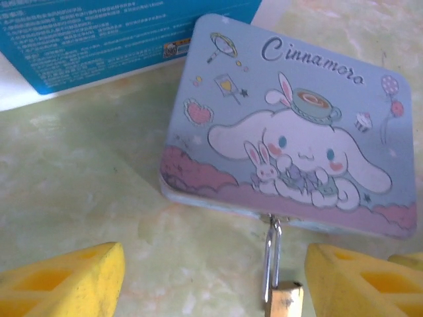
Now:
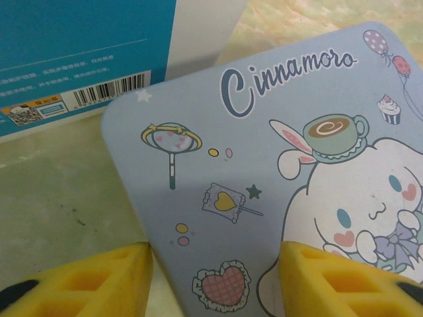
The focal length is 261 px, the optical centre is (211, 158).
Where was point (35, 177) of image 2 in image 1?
[164, 95]
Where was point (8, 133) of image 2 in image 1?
[155, 63]
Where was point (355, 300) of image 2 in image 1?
on the gripper
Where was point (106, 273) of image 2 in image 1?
on the gripper
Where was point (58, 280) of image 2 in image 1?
on the gripper
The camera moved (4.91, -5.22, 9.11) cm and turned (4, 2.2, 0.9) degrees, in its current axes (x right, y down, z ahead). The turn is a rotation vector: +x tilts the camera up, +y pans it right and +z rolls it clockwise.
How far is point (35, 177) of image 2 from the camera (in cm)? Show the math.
In image 1: (164, 95)
Lens distortion: small
With the camera's turn undone = (164, 95) rotated by (-4, -2.2, -0.9) degrees = (153, 114)
Shift in x = 153 - 35 = 118 px
Pixels from centre = 153 - 211 = -58 px
Depth = (focal length * move right - pixels from centre * move ahead) / shift = (261 * 4.91 - (-58) * 9.11) / 118 = (1281.51 - (-528.38)) / 118 = 1809.89 / 118 = 15.3 cm
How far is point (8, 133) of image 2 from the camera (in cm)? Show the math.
In image 1: (155, 63)
Lens distortion: small
With the camera's turn undone = (155, 63) rotated by (-4, -2.2, -0.9) degrees = (144, 83)
Shift in x = 144 - 8 = 136 px
Pixels from centre = 144 - 211 = -67 px
Depth = (focal length * move right - pixels from centre * move ahead) / shift = (261 * 4.91 - (-67) * 9.11) / 136 = (1281.51 - (-610.37)) / 136 = 1891.88 / 136 = 13.9 cm
